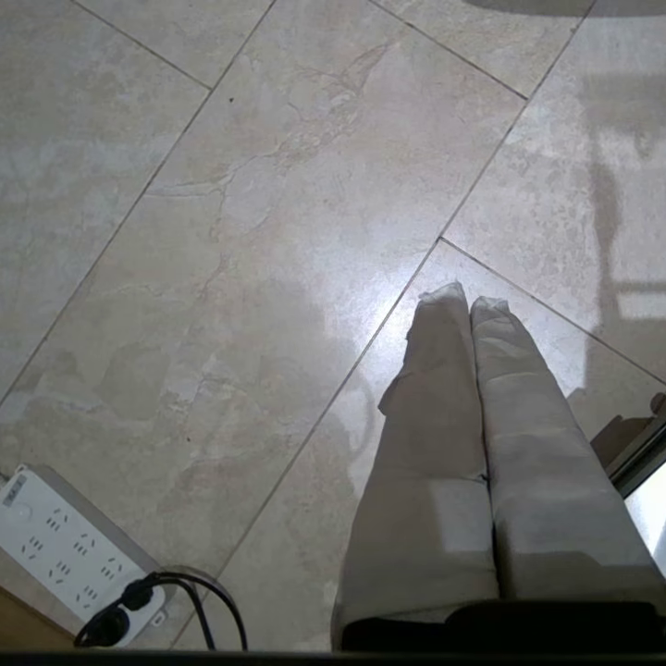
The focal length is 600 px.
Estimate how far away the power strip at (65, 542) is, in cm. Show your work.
Actual size: about 18.3 cm
Opposite edges: (3, 487), (121, 592)
Size in the image = sqrt((121 - 3)^2 + (592 - 487)^2) = 158 px
Distance = focal length * actual size / size in the image = 600 * 18.3 / 158 = 69.5 cm
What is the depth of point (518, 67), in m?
0.741
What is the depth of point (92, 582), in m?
0.681
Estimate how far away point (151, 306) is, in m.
0.721
